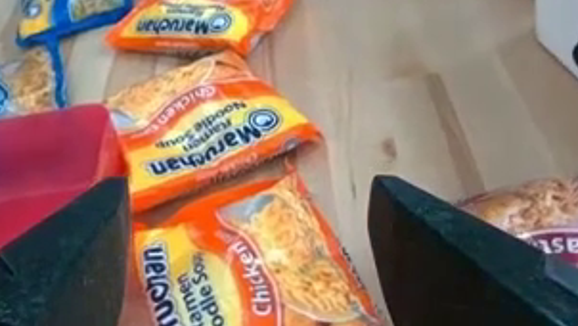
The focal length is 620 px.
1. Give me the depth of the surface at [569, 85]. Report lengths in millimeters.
439
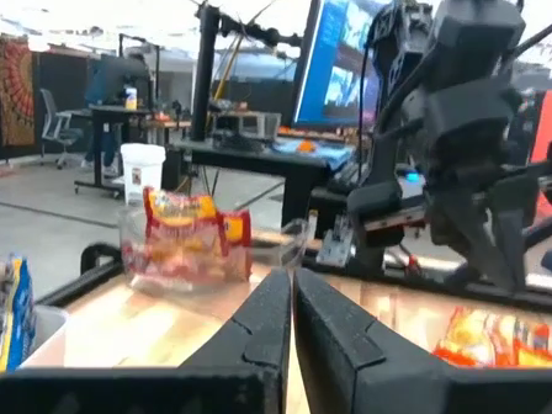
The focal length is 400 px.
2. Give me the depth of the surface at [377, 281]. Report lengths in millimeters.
676
